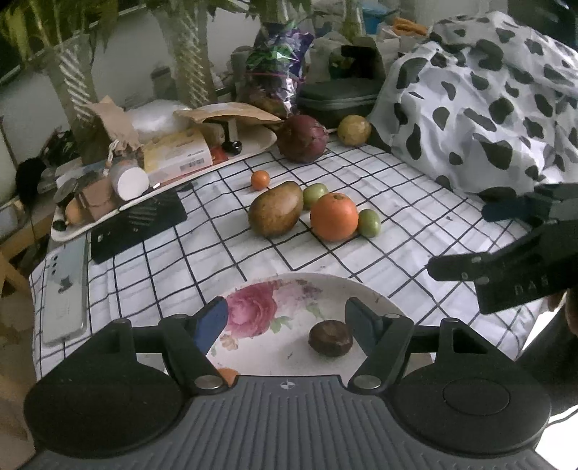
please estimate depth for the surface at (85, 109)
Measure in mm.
349mm
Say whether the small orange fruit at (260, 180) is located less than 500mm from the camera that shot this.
yes
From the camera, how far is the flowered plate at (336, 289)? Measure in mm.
225mm
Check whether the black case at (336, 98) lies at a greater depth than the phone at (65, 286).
yes
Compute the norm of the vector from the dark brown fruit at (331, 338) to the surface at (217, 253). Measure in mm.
161mm
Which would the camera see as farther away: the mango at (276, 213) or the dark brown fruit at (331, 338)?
the mango
